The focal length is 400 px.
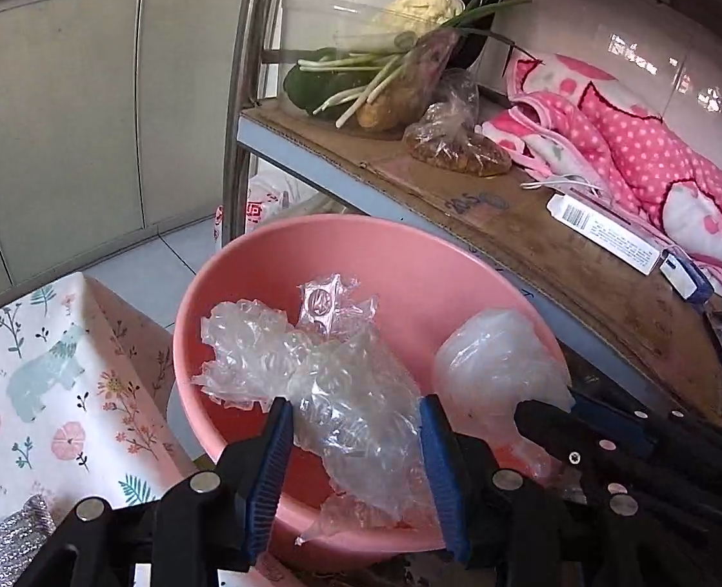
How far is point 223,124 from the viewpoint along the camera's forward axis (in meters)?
0.951

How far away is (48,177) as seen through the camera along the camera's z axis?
25.25 inches

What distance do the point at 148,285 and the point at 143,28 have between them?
61.4cm

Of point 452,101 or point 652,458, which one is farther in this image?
point 452,101

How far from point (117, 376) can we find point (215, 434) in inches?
3.45

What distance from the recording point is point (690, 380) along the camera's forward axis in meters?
0.235

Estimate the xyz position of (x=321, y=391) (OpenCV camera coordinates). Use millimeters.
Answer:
(-12, 29, 114)

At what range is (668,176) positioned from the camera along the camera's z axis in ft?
1.279

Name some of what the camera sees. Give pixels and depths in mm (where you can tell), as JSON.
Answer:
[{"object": "crumpled clear bubble wrap", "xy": [322, 373]}, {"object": "steel rack post", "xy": [250, 57], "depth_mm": 421}, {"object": "pink plastic basin", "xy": [413, 270], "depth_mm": 304}]

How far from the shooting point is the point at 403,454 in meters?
0.116

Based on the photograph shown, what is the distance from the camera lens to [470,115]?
1.500ft

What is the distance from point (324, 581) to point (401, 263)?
11.33 inches

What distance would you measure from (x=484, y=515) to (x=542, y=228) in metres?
0.325

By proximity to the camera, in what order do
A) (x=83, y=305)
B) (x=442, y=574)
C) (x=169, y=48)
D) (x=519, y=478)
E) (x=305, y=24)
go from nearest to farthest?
(x=519, y=478) < (x=83, y=305) < (x=442, y=574) < (x=305, y=24) < (x=169, y=48)

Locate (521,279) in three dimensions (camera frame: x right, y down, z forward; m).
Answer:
(0.128, -0.012, 0.300)

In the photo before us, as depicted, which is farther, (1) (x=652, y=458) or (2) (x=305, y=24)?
(2) (x=305, y=24)

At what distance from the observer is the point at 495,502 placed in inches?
2.73

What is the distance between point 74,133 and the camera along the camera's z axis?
641 mm
